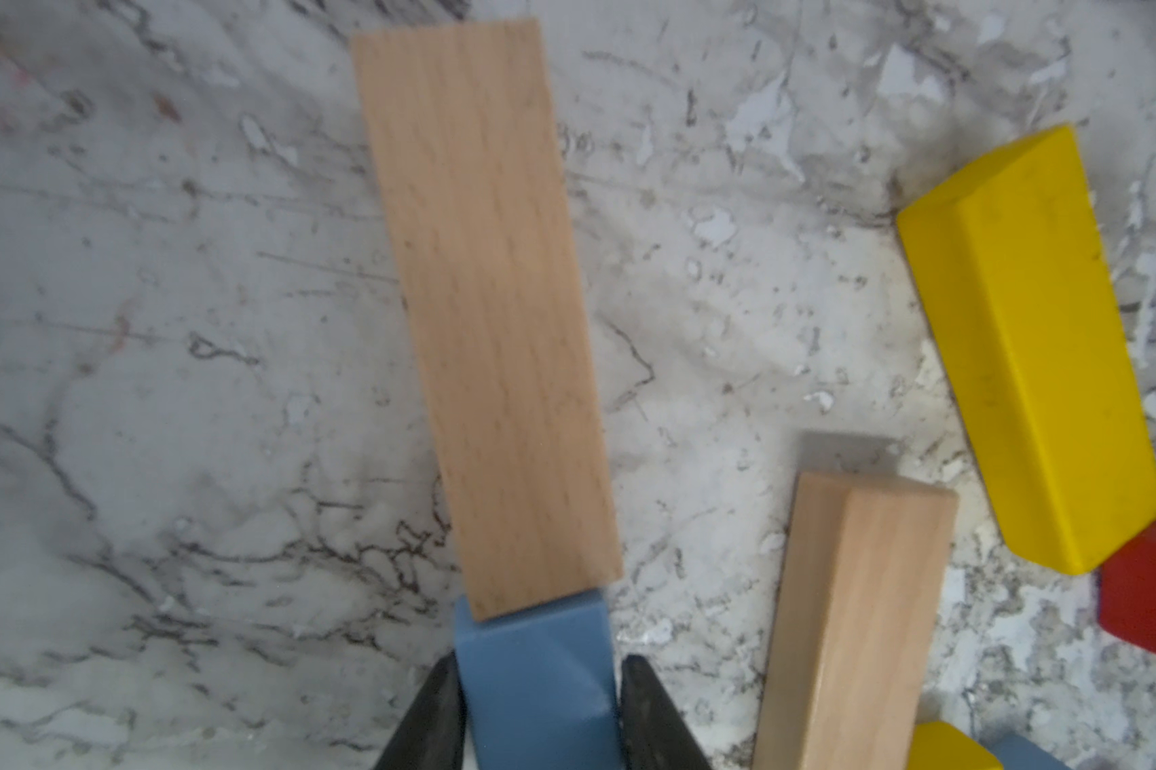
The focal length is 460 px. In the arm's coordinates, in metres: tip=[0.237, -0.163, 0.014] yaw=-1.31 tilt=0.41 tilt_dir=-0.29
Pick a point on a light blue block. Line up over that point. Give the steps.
Light blue block: pixel (530, 740)
Spot straight below the gripper: (532, 673)
Error right in the picture ≈ -0.003 m
Error up in the picture ≈ -0.003 m
Picture right, in the arm's axes = (cos(yaw), sin(yaw)) = (cos(-1.31), sin(-1.31)) = (0.258, -0.966)
Picture up, in the arm's axes = (-sin(yaw), cos(yaw)) = (0.966, 0.258)
Move = error right × picture right + error up × picture up = -0.003 × (0.258, -0.966) + (-0.003) × (0.966, 0.258) = (-0.004, 0.002) m
New position = tip + move = (0.237, -0.163) + (-0.004, 0.002) = (0.233, -0.161) m
Length of the move = √((-0.004)² + 0.002²) = 0.004 m
Already lined up (within 0.02 m)? 0.004 < 0.02, so yes
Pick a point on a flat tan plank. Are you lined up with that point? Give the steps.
Flat tan plank: pixel (487, 317)
Spot straight below the gripper: (532, 673)
Error right in the picture ≈ -0.009 m
Error up in the picture ≈ 0.067 m
Picture right, in the arm's axes = (cos(yaw), sin(yaw)) = (cos(-1.31), sin(-1.31)) = (0.258, -0.966)
Picture up, in the arm's axes = (-sin(yaw), cos(yaw)) = (0.966, 0.258)
Move = error right × picture right + error up × picture up = -0.009 × (0.258, -0.966) + 0.067 × (0.966, 0.258) = (0.062, 0.026) m
New position = tip + move = (0.237, -0.163) + (0.062, 0.026) = (0.299, -0.137) m
Length of the move = √(0.062² + 0.026²) = 0.067 m
Lined up (within 0.02 m)? 0.067 ≥ 0.02, so no
